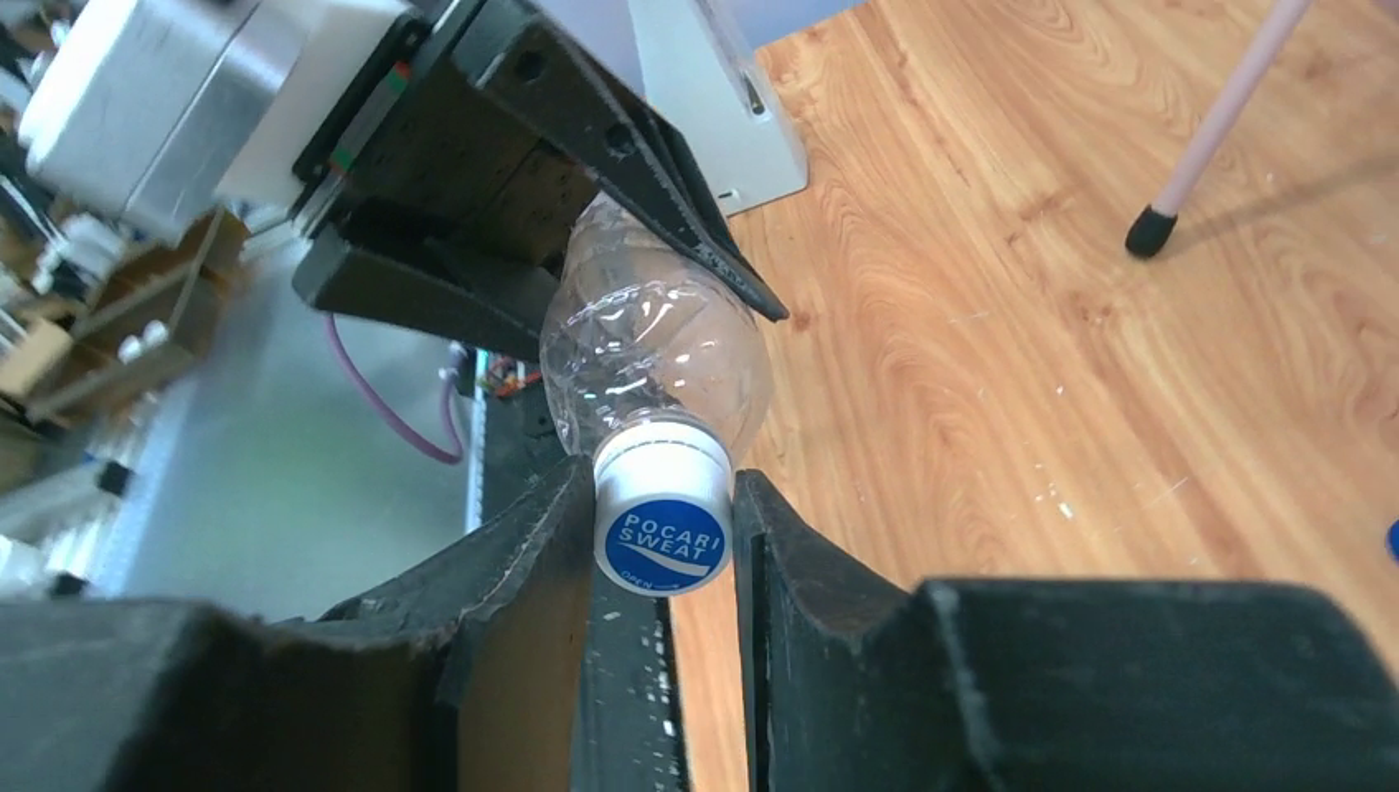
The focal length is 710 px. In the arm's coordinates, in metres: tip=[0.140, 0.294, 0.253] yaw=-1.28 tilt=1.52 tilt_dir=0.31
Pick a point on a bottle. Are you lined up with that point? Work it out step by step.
Bottle: at (654, 353)
Where the gripper would land if lowered vertically: (664, 477)
Error right in the picture ≈ -0.005 m
Error up in the picture ≈ 0.038 m
Picture right, in the arm's axes = (cos(yaw), sin(yaw)) = (cos(-1.28), sin(-1.28)) = (0.287, -0.958)
Picture up, in the arm's axes = (-sin(yaw), cos(yaw)) = (0.958, 0.287)
Move = error right × picture right + error up × picture up = -0.005 × (0.287, -0.958) + 0.038 × (0.958, 0.287) = (0.035, 0.016) m
New position = tip + move = (0.140, 0.294) + (0.035, 0.016) = (0.175, 0.310) m
Length of the move = √(0.035² + 0.016²) = 0.038 m
Lined up (within 0.02 m)? 0.038 ≥ 0.02, so no
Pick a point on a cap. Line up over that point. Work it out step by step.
Cap: at (662, 471)
Where the gripper would land if lowered vertically: (664, 477)
Error right in the picture ≈ 0.002 m
Error up in the picture ≈ -0.003 m
Picture right, in the arm's axes = (cos(yaw), sin(yaw)) = (cos(-1.28), sin(-1.28)) = (0.287, -0.958)
Picture up, in the arm's axes = (-sin(yaw), cos(yaw)) = (0.958, 0.287)
Move = error right × picture right + error up × picture up = 0.002 × (0.287, -0.958) + (-0.003) × (0.958, 0.287) = (-0.002, -0.003) m
New position = tip + move = (0.140, 0.294) + (-0.002, -0.003) = (0.138, 0.291) m
Length of the move = √((-0.002)² + (-0.003)²) = 0.004 m
Lined up to begin with (within 0.02 m)? 0.004 < 0.02, so yes
